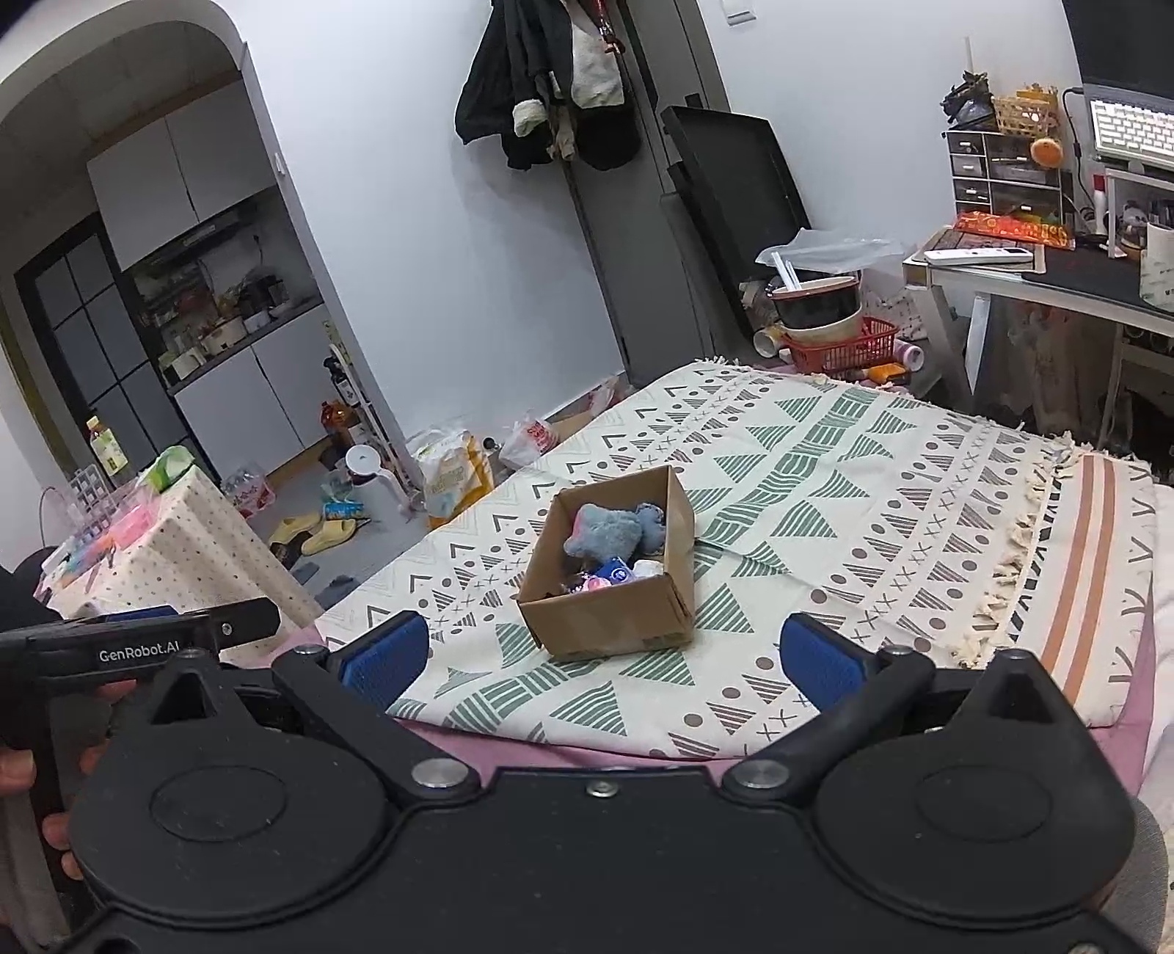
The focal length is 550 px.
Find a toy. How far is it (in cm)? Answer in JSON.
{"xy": [605, 534], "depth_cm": 59.5}
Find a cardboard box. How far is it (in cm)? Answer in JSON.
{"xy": [646, 614], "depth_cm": 49.3}
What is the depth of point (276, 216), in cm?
239.9
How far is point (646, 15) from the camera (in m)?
1.074
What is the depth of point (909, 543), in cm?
53.9
